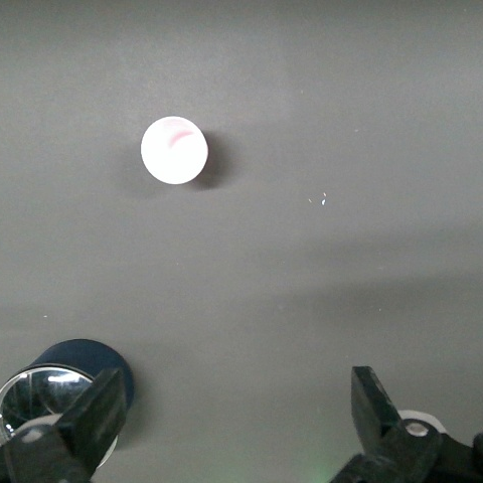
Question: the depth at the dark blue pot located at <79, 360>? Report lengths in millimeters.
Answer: About 557 millimeters.

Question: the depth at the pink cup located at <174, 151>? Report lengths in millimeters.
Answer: About 471 millimeters.

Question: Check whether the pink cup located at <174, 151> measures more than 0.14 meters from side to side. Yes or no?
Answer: No

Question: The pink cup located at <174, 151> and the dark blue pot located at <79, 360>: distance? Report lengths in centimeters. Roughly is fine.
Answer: I'd say 33 centimeters.

